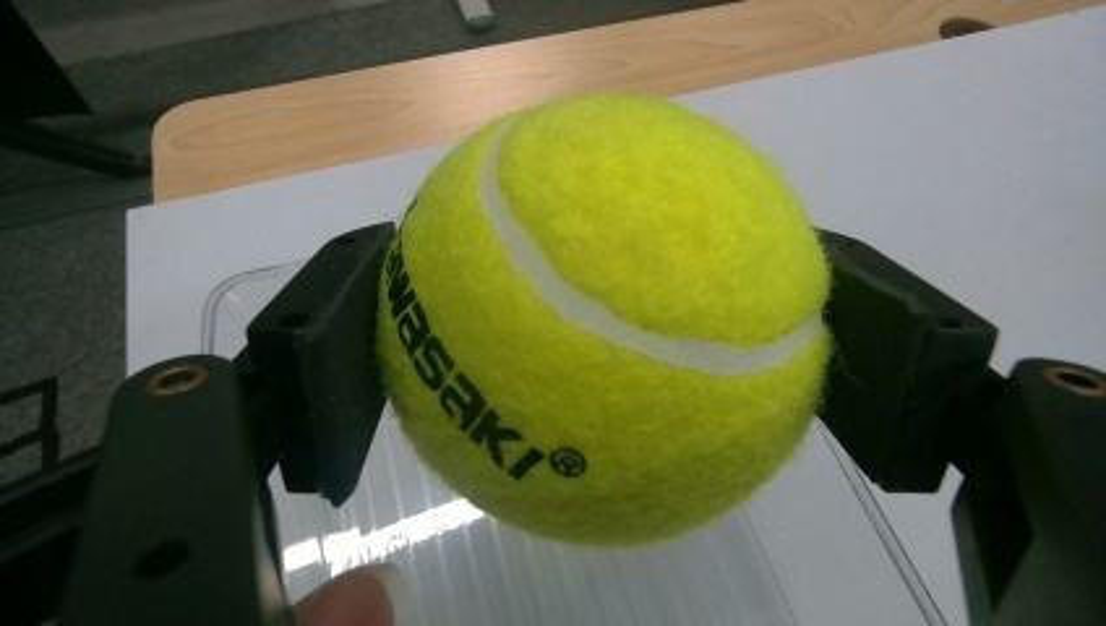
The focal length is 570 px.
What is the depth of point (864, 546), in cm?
20.8
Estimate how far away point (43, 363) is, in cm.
93.2
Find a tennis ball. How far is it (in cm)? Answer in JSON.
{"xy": [603, 337], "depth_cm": 7.0}
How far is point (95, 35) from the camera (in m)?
1.291
